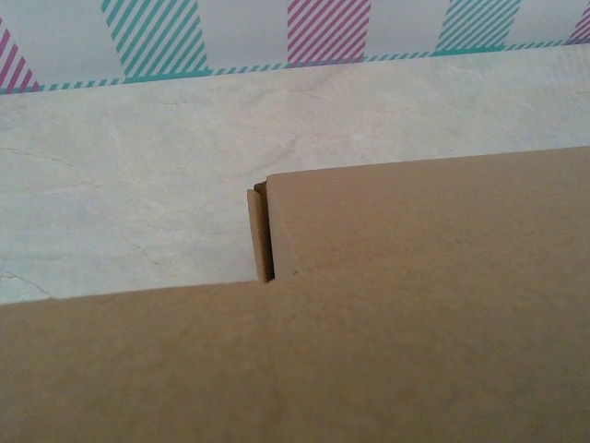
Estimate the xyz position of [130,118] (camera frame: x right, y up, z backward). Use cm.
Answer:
(-14.1, 9.2, -31.9)

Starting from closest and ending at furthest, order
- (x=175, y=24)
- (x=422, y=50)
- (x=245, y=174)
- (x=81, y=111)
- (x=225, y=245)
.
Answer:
(x=225, y=245), (x=245, y=174), (x=81, y=111), (x=175, y=24), (x=422, y=50)

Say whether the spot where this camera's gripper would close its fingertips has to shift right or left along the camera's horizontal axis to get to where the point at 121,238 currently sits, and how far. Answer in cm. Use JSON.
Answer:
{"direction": "left", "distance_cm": 11.1}

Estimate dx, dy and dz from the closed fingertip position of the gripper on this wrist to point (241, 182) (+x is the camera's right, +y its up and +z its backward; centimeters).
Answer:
(-3.7, 6.5, -17.7)

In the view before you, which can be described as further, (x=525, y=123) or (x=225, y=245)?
(x=525, y=123)

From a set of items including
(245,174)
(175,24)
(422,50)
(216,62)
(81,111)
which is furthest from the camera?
(422,50)

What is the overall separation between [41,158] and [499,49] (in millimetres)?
502

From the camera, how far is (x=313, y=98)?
0.339m

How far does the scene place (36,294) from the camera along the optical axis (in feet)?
0.689

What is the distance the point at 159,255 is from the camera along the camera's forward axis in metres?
0.228

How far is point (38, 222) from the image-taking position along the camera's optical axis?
9.61 inches

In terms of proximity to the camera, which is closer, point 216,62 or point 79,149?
point 79,149

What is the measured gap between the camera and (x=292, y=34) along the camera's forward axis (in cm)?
37.9

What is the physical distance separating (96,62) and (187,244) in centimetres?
25.6

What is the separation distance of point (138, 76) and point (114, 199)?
0.190 m

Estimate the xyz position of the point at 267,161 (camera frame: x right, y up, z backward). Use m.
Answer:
(-0.017, 0.048, -0.284)

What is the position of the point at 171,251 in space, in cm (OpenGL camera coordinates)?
(-7.6, -1.8, -23.0)

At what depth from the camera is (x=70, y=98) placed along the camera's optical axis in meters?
0.339

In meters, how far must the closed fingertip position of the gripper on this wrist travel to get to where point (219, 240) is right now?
0.152

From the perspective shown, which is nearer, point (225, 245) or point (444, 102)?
point (225, 245)

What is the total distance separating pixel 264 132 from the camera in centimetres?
30.7

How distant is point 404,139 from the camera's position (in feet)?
0.989

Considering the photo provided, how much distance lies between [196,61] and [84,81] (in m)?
0.120

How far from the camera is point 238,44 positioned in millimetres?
377

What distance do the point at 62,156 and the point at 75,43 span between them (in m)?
0.139

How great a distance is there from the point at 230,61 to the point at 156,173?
181 millimetres
